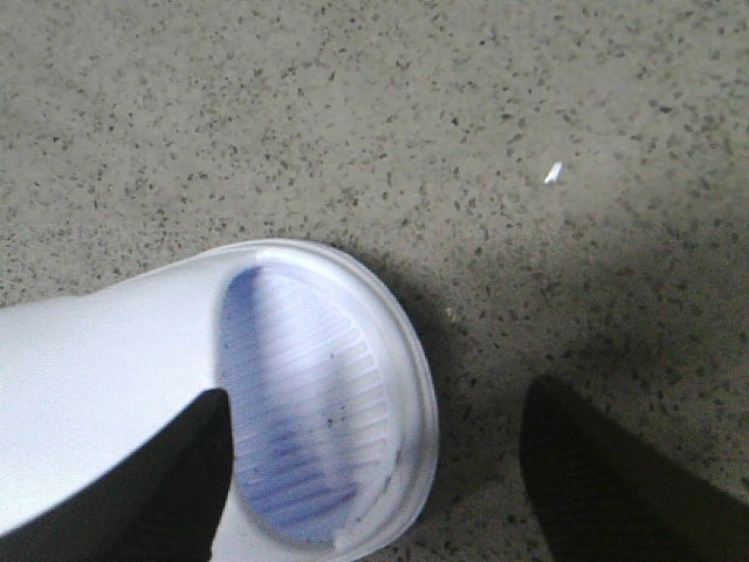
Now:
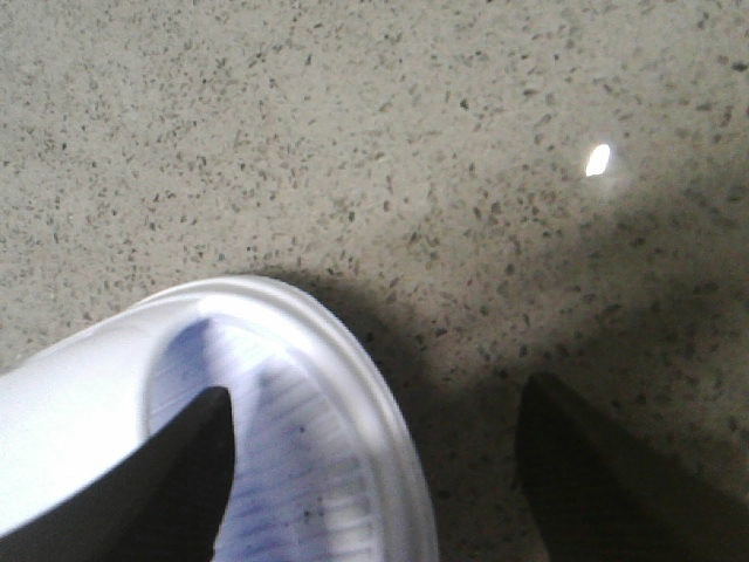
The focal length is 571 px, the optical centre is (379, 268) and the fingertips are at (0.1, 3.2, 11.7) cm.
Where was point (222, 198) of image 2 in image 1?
[248, 181]
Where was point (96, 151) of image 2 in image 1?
[140, 135]
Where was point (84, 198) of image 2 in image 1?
[125, 173]
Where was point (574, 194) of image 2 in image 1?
[533, 196]
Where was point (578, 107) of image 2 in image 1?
[543, 130]
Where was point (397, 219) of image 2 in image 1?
[392, 207]
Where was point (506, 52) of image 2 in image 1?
[491, 83]
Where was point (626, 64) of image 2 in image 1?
[581, 100]
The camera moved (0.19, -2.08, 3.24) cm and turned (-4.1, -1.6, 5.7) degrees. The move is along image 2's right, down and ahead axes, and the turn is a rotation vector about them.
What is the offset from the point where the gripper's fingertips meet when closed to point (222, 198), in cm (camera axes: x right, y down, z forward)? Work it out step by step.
Same point in image 1: (248, 181)
Lens distortion: small
With the camera's turn undone = (248, 181) rotated by (4.1, 1.6, -5.7) degrees = (253, 152)
Parallax in y = 152 − 198 = -46 px
Pixels from centre = 152 − 268 = -116 px
Depth = (focal length × move down − pixels from centre × move ahead) ÷ parallax = (571 × (-2.08) − (-116) × 3.24) ÷ (-46) = (-1187.68 − (-375.84)) ÷ (-46) = -811.84 ÷ (-46) = 17.6 cm
Right of the camera = (x − centre x) × depth ÷ focal length = (222 − 379) × 17.6 ÷ 571 = -4.8 cm
Down from the camera = (y − centre y) × depth ÷ focal length = (198 − 268) × 17.6 ÷ 571 = -2.2 cm
From the fingertips = (right, down, depth) − fingertips = (-4.8, -2.2, 17.6) − (0.1, 3.2, 11.7) = (-4.9, -5.4, 5.9) cm
If I closed now, would that point be between the fingertips? no
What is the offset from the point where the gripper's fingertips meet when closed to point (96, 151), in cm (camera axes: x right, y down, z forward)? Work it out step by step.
Same point in image 1: (140, 135)
Lens distortion: small
With the camera's turn undone = (140, 135) rotated by (4.1, 1.6, -5.7) degrees = (140, 117)
Parallax in x = 140 − 96 = 44 px
Pixels from centre = 140 − 379 = -239 px
Depth = (focal length × move right − pixels from centre × move ahead) ÷ parallax = (571 × 0.19 − (-239) × 3.24) ÷ 44 = (108.49 − (-774.36)) ÷ 44 = 882.85 ÷ 44 = 20.1 cm
Right of the camera = (x − centre x) × depth ÷ focal length = (96 − 379) × 20.1 ÷ 571 = -10.0 cm
Down from the camera = (y − centre y) × depth ÷ focal length = (151 − 268) × 20.1 ÷ 571 = -4.1 cm
From the fingertips = (right, down, depth) − fingertips = (-10.0, -4.1, 20.1) − (0.1, 3.2, 11.7) = (-10.1, -7.3, 8.4) cm
If I closed now, would that point be between the fingertips? no
